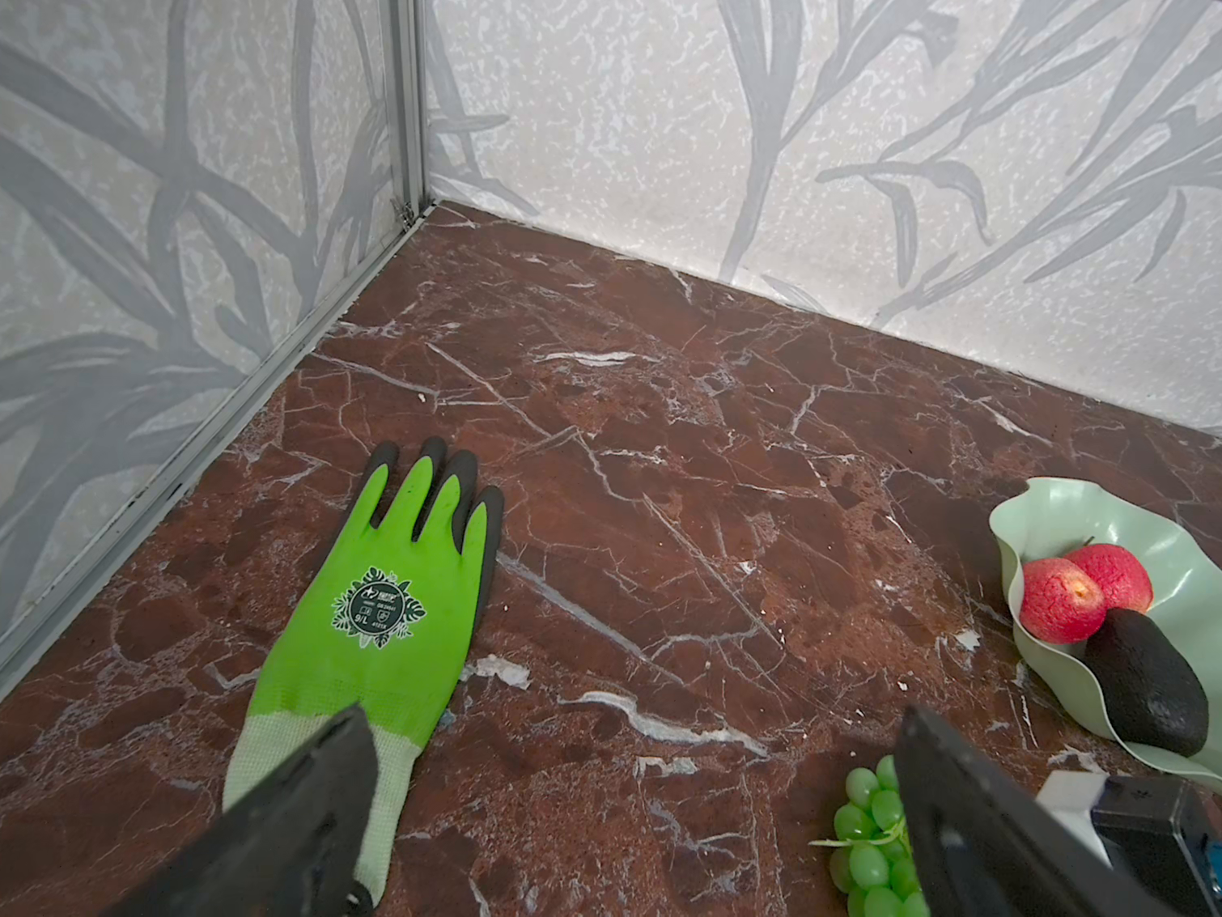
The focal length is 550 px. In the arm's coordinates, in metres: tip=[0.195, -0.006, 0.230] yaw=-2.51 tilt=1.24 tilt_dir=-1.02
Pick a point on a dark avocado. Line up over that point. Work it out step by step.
Dark avocado: at (1147, 691)
Going straight down, the gripper lands at: (513, 902)
Gap right in the image ≈ 0.388 m
Gap up in the image ≈ 0.097 m
Image right, in the arm's axes = (cos(yaw), sin(yaw)) = (cos(-2.51), sin(-2.51)) = (-0.807, -0.590)
Image up, in the arm's axes = (-sin(yaw), cos(yaw)) = (0.590, -0.807)
Move = gap right * image right + gap up * image up = 0.388 * (-0.807, -0.590) + 0.097 * (0.590, -0.807) = (-0.256, -0.307) m
Goal = tip + move = (0.195, -0.006) + (-0.256, -0.307) = (-0.061, -0.313) m
Distance to move = sqrt((-0.256)^2 + (-0.307)^2) = 0.400 m
Lined up already (within 0.02 m)? 0.400 >= 0.02, so no
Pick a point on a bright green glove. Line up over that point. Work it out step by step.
Bright green glove: at (379, 610)
Going straight down, the gripper lands at: (513, 902)
Gap right in the image ≈ -0.092 m
Gap up in the image ≈ 0.117 m
Image right, in the arm's axes = (cos(yaw), sin(yaw)) = (cos(-2.51), sin(-2.51)) = (-0.807, -0.590)
Image up, in the arm's axes = (-sin(yaw), cos(yaw)) = (0.590, -0.807)
Move = gap right * image right + gap up * image up = -0.092 * (-0.807, -0.590) + 0.117 * (0.590, -0.807) = (0.143, -0.040) m
Goal = tip + move = (0.195, -0.006) + (0.143, -0.040) = (0.338, -0.046) m
Distance to move = sqrt(0.143^2 + (-0.040)^2) = 0.148 m
Lined up already (within 0.02 m)? 0.148 >= 0.02, so no
